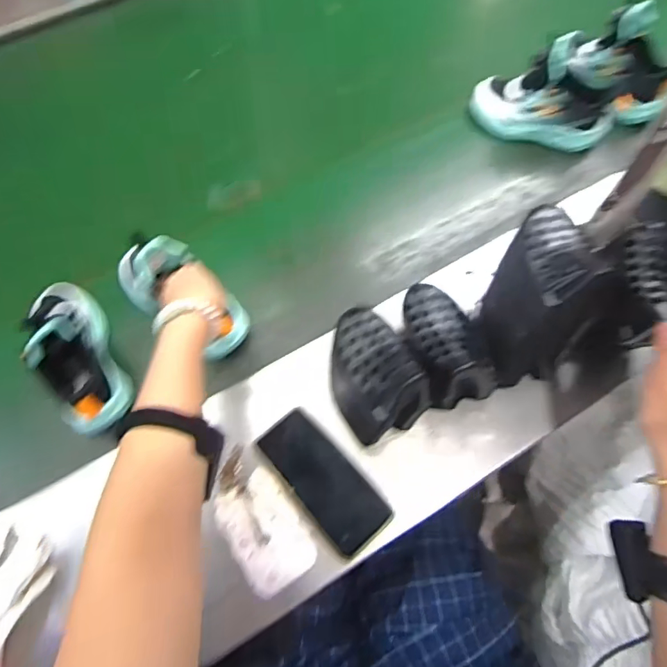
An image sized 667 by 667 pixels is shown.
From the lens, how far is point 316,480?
512 mm

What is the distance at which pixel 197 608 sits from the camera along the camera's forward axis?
327 mm

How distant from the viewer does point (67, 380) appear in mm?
540

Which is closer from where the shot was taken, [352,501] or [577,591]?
[352,501]

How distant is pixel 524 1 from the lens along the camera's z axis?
1.42m

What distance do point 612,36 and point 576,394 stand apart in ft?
1.74

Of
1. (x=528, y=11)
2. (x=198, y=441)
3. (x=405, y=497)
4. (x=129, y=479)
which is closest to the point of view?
(x=129, y=479)

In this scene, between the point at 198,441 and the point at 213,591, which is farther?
the point at 213,591

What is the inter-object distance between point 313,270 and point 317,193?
16.3cm

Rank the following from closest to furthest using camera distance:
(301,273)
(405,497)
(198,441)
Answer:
(198,441) < (405,497) < (301,273)

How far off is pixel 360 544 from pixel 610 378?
13.70 inches

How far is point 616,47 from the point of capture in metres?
0.69

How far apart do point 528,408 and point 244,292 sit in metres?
0.67

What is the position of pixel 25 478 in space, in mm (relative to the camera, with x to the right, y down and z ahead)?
(-384, 180, 596)

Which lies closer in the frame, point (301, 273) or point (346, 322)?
point (346, 322)

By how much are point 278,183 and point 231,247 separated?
0.17 meters

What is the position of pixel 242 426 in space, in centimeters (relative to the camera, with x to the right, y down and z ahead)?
(-11.5, 11.7, 60.0)

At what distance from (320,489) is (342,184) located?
0.68 m

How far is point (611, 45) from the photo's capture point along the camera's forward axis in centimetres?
69.4

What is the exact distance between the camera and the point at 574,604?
623mm

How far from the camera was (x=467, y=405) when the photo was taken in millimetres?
559

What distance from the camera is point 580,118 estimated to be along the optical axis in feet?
2.27

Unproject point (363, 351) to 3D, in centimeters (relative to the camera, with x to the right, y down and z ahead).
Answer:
(3.1, 1.9, 48.8)
